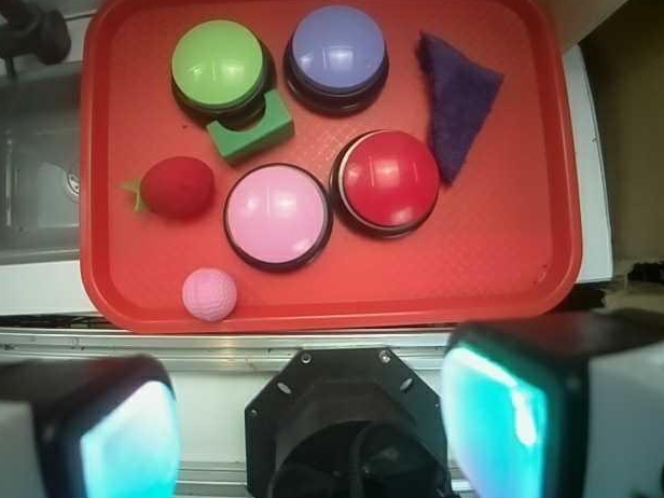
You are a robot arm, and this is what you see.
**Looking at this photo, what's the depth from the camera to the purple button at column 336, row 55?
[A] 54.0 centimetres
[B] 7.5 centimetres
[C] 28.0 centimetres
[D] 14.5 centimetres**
C

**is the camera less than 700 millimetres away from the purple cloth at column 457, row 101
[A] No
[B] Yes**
B

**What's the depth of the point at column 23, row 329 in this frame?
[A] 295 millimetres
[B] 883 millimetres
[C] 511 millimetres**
A

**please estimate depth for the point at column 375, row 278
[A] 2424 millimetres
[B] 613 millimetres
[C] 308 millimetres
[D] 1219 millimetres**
C

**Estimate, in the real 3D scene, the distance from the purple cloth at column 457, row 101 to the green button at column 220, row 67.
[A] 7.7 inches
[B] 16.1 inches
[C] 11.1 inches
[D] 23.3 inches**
A

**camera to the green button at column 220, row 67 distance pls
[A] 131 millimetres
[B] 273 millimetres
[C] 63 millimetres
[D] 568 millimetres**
B

